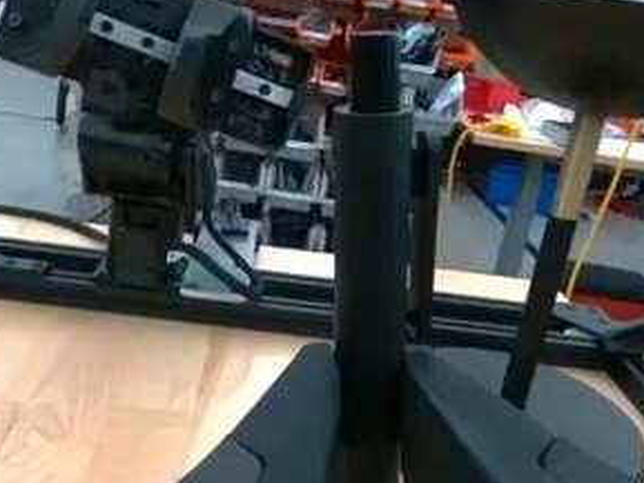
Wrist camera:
At what distance from the camera does the point at column 609, row 421 appear (m)?

0.43

Could you tell me how far apart the point at column 286, row 127 and the point at column 484, row 250 really are (m)?

2.73

What's the distance to the point at column 547, row 248 from the camera position (m)?

0.39

is the camera less than 2 meters away from the point at column 27, row 87

no

